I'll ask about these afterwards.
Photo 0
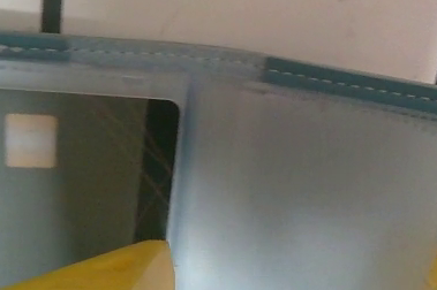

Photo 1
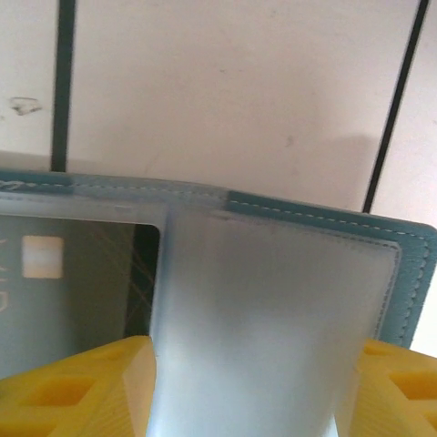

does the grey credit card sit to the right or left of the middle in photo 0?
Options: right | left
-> left
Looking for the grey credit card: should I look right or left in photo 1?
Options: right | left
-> left
